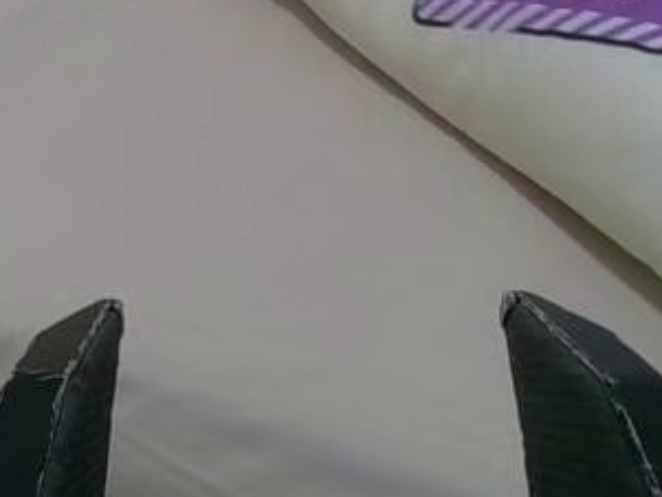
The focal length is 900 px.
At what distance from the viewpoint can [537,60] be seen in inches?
14.18

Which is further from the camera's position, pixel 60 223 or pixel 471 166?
pixel 471 166

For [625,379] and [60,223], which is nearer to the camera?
[625,379]

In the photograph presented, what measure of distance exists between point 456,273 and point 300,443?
0.311 feet

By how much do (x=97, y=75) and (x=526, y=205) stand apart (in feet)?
0.628

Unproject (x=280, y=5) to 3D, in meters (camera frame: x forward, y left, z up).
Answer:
(0.440, 0.025, 0.120)

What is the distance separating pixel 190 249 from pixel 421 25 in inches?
5.55

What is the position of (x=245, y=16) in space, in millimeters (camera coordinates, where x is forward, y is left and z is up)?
(429, 42, 112)

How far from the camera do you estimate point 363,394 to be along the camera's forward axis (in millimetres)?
316

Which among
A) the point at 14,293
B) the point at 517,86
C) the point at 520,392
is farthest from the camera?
the point at 517,86

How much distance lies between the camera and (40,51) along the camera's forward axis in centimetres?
38.8

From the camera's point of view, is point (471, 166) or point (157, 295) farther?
point (471, 166)

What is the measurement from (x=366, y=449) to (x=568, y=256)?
0.123 metres

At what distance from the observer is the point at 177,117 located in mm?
377

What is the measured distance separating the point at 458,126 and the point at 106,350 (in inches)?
12.43

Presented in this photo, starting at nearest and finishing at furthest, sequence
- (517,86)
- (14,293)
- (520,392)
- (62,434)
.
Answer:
(62,434) → (520,392) → (14,293) → (517,86)

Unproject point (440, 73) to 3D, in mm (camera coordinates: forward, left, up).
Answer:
(387, -46, 74)

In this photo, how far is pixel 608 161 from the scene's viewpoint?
34.9 cm

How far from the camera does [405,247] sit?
358mm

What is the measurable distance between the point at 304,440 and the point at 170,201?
108mm

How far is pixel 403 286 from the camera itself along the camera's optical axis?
0.346m

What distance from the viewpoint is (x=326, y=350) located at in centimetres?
32.3

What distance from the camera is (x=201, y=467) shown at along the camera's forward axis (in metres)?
0.310
